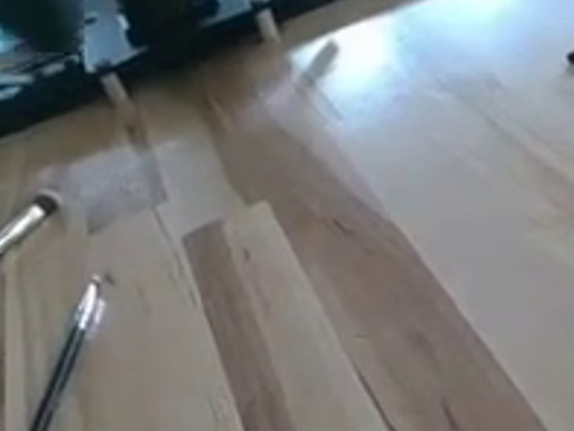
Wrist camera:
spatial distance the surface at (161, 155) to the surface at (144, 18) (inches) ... 5.6
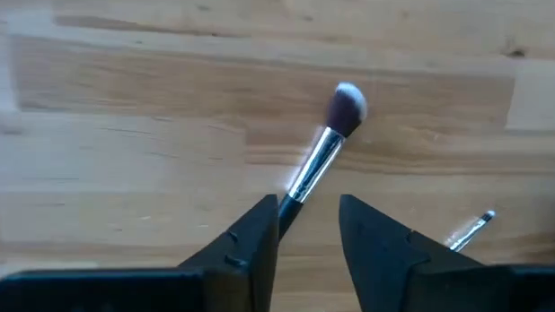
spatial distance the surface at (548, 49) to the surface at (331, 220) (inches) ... 7.1
